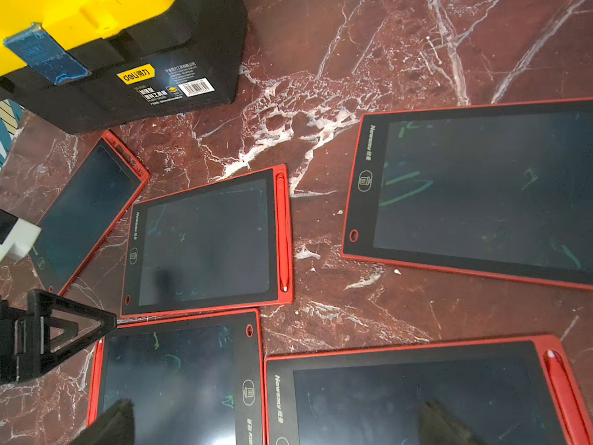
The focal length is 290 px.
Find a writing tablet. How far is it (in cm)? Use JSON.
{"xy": [531, 191], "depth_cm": 22.5}
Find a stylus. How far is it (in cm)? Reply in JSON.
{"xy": [562, 387], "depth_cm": 19.2}
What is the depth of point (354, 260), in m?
0.267
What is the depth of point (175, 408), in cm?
29.3
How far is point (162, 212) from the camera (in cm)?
36.9
